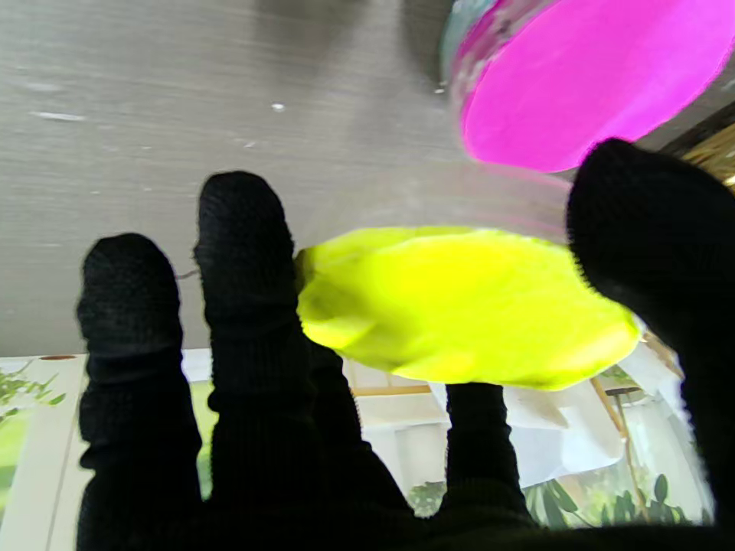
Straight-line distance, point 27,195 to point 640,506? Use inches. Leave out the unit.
34.5

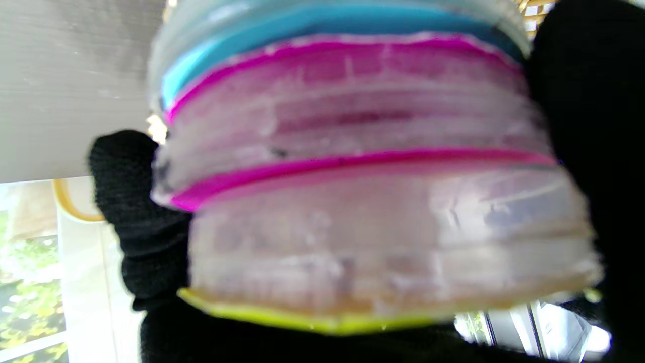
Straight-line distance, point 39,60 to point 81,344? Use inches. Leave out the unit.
15.3

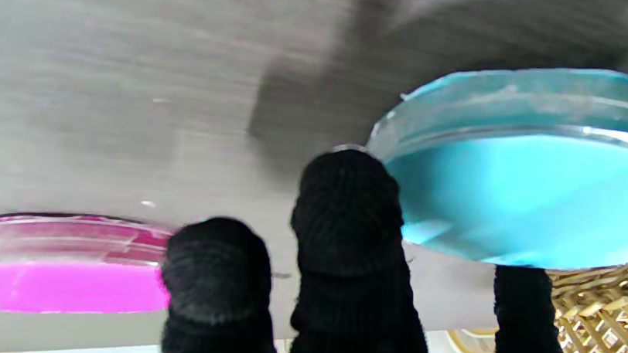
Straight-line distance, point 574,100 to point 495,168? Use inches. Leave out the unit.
0.8

